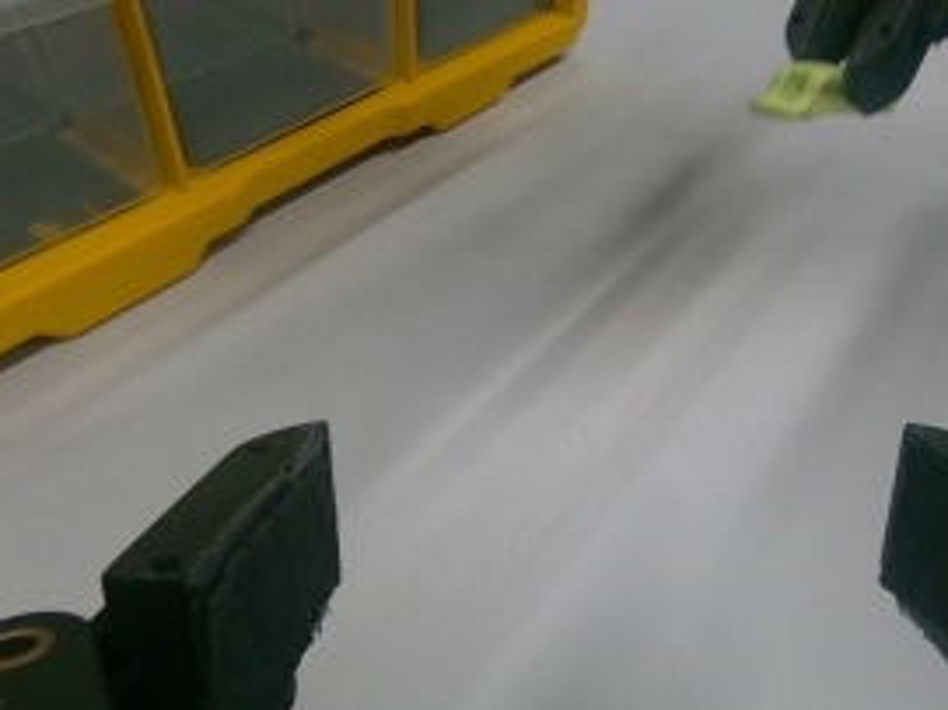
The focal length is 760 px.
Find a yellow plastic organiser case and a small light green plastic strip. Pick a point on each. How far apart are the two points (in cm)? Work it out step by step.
Yellow plastic organiser case: at (47, 138), depth ≈ 22.9 cm
Small light green plastic strip: at (806, 92), depth ≈ 20.0 cm
Gap in the image plane ≈ 22.0 cm
Depth gap = 22.9 - 20.0 = 2.9 cm
Straight-line distance = √(gap in the image plane² + depth gap²) = √(22.0² + 2.9²) = 22.2 cm
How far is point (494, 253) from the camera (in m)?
0.307
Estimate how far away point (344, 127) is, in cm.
31.6
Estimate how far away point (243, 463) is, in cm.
8.2
